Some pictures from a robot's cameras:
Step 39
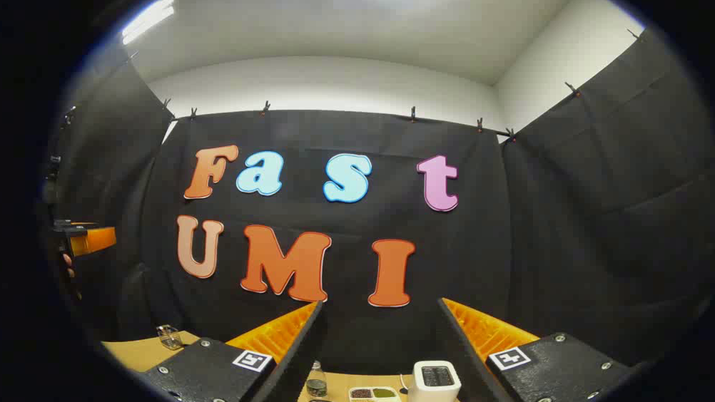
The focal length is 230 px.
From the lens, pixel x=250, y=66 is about 1.632 m away.
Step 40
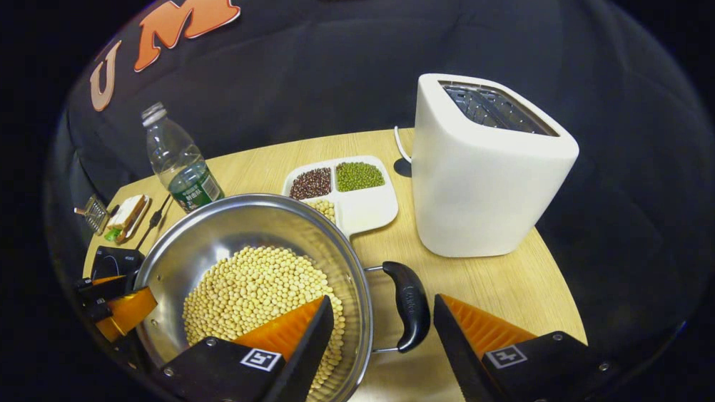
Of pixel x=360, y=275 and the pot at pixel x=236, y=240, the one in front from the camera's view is pixel x=360, y=275.
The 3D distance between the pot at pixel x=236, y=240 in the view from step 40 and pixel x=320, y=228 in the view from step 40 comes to 0.128 m.
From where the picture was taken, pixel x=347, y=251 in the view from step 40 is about 0.164 m away.
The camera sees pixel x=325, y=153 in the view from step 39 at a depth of 0.815 m.
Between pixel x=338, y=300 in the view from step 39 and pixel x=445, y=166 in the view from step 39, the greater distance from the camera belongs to pixel x=445, y=166 in the view from step 39.
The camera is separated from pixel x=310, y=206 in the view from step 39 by 0.754 m.
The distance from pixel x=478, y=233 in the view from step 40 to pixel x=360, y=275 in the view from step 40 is 0.109 m.
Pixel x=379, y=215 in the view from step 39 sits 0.744 m from the camera.
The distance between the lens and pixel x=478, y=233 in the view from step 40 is 0.175 m.
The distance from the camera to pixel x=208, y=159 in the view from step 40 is 0.468 m.
